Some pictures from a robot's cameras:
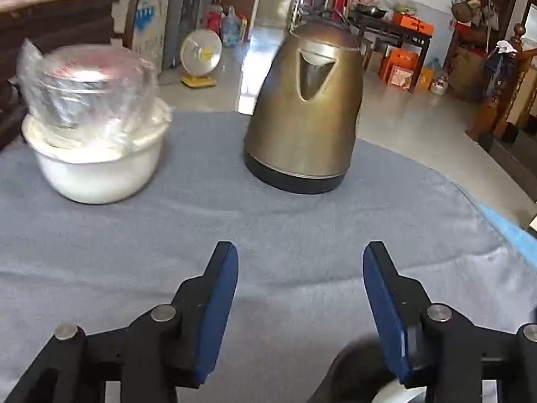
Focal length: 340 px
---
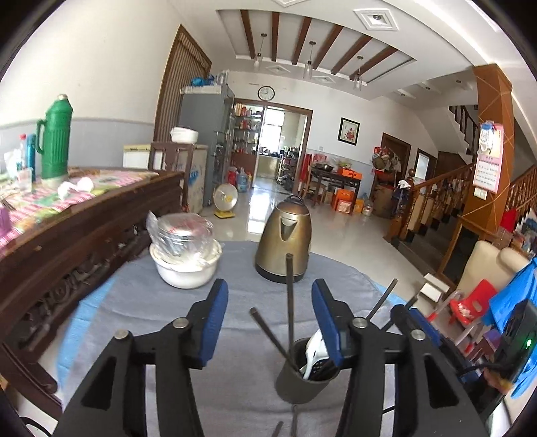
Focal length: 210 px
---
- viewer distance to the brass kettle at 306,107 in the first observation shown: 0.410 m
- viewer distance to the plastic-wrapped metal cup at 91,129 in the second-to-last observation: 0.278 m
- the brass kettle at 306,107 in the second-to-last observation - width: 0.137 m
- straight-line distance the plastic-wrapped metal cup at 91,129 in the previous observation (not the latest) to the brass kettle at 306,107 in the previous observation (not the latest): 0.251 m
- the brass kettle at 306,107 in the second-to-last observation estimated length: 0.231 m
